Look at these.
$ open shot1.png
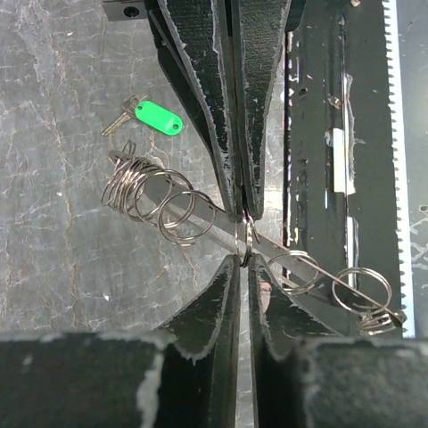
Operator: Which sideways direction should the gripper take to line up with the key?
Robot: Left.
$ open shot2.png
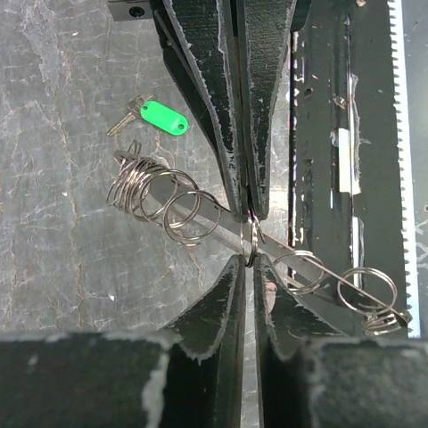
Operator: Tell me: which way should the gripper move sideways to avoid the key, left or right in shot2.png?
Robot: Right.
